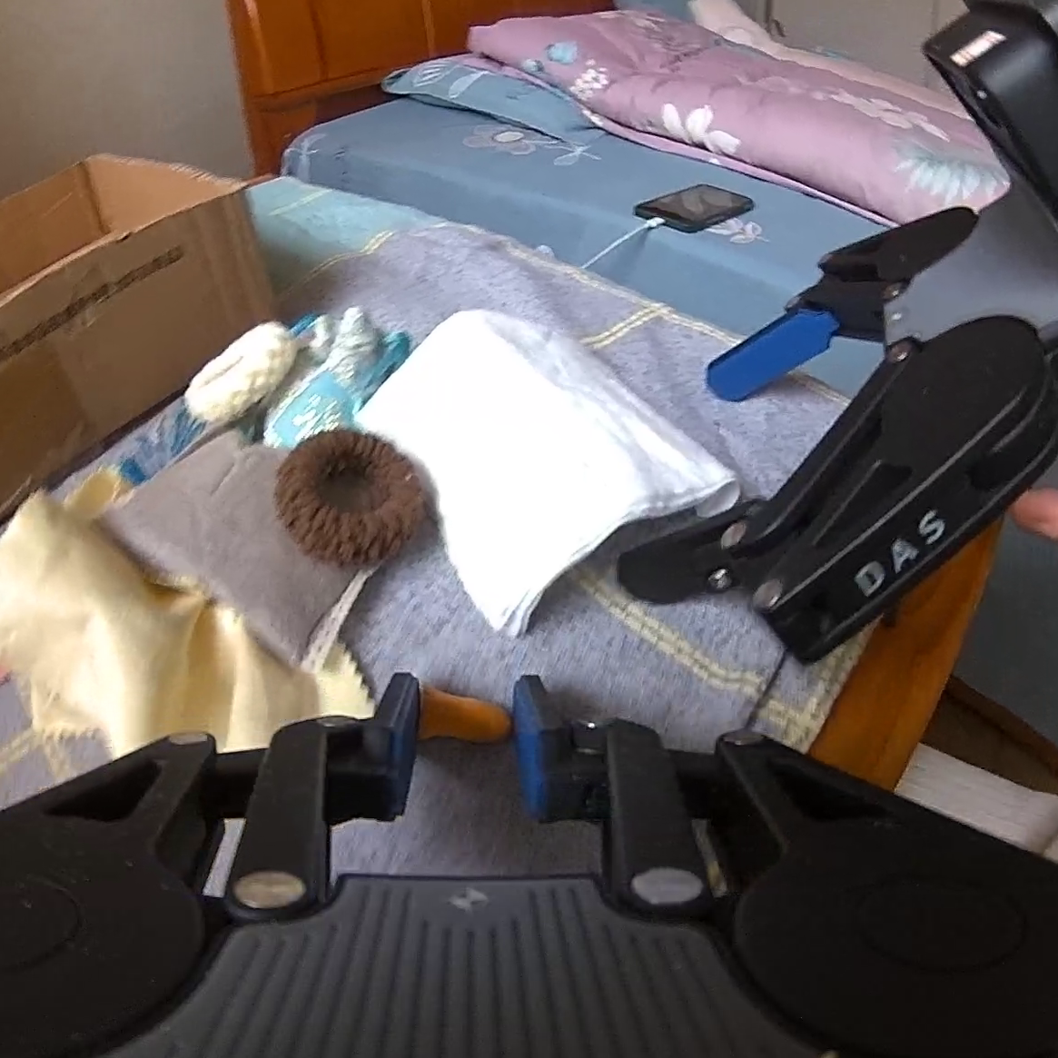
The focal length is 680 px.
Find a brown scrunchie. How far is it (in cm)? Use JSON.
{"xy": [347, 496], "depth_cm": 19.7}
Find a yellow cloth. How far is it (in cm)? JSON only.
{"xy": [135, 659], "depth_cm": 14.9}
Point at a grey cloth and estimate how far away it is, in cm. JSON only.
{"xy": [201, 520], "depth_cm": 18.2}
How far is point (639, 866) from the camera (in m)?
0.063
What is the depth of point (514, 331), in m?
0.220
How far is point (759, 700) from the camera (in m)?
0.163
